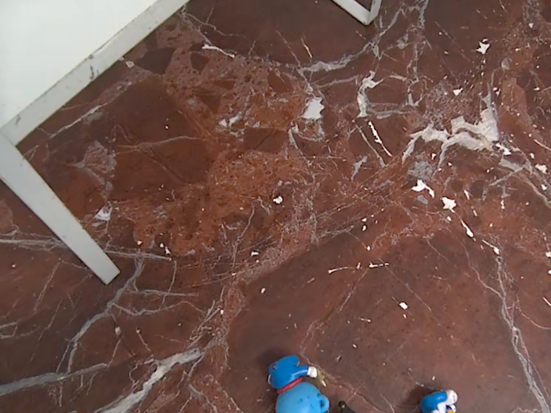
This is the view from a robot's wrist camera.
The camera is 33.5 centimeters above the floor.
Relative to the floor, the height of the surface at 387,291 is 0.0 centimeters.
